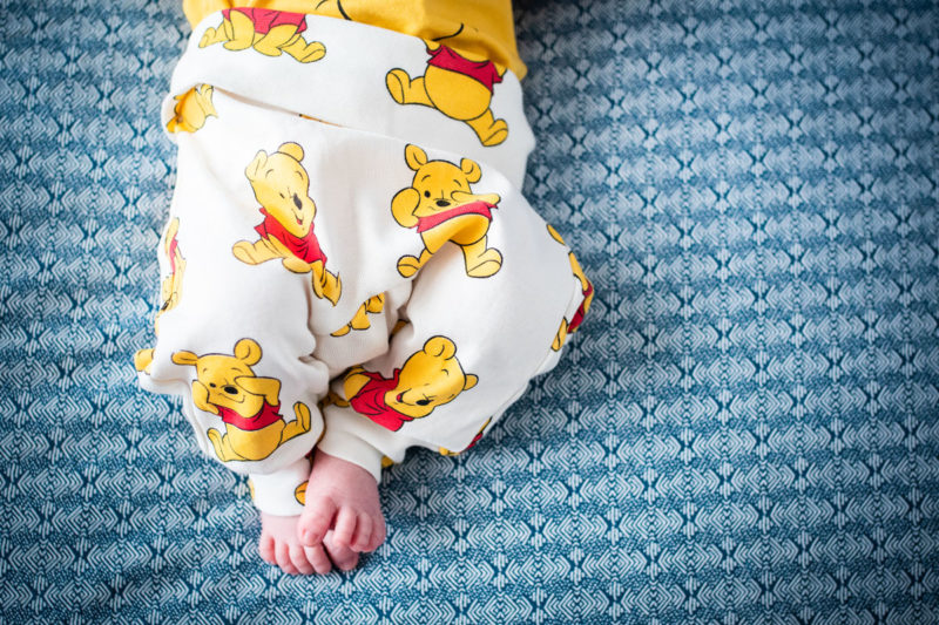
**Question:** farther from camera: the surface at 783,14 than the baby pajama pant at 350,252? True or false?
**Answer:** True

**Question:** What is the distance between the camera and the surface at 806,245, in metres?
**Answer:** Estimated at 0.714 metres.

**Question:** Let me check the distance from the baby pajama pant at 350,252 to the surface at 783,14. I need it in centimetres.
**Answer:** Just about 34.7 centimetres.

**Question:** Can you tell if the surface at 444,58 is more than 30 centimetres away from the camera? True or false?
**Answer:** True

